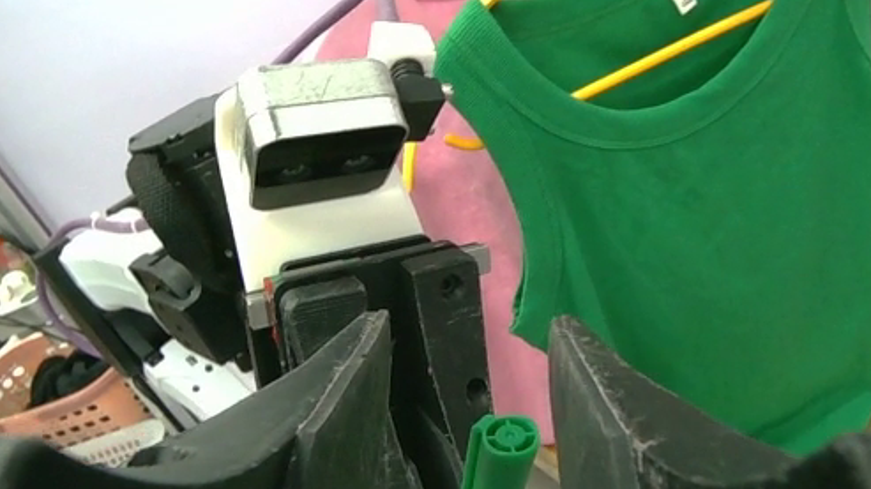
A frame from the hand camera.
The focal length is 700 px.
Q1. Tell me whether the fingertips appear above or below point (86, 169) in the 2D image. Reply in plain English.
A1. The fingertips appear below point (86, 169) in the 2D image.

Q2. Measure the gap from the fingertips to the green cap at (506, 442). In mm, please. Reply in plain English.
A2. Straight-line range from the fingertips to the green cap at (506, 442): 25mm.

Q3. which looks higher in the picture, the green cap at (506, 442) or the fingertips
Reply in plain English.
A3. The fingertips are higher in the picture.

